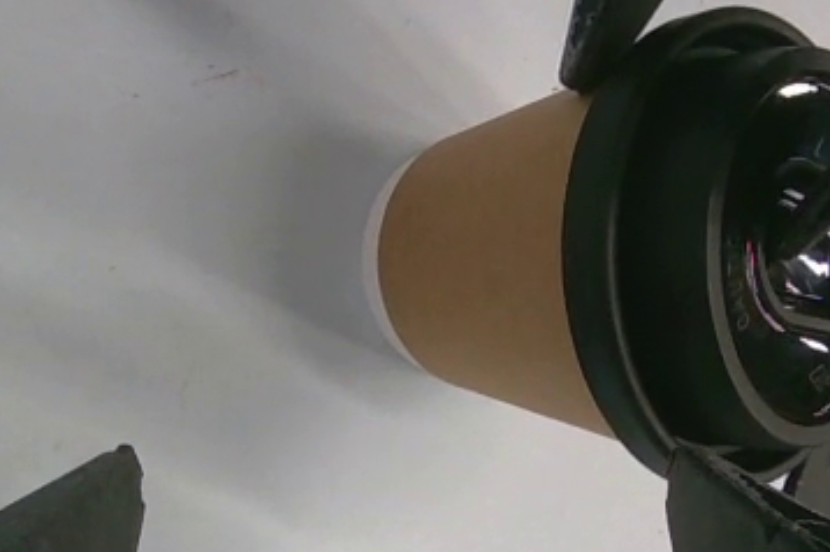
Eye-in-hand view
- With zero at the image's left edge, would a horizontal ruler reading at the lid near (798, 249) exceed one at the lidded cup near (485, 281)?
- yes
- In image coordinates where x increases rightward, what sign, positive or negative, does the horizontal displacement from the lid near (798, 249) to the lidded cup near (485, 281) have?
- negative
